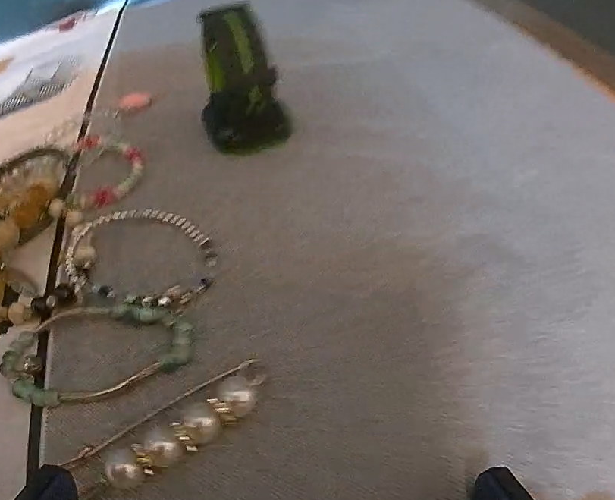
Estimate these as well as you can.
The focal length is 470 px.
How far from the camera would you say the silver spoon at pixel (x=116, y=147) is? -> silver spoon not visible
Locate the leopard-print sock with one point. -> not in view
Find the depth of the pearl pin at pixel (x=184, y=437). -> 124 millimetres
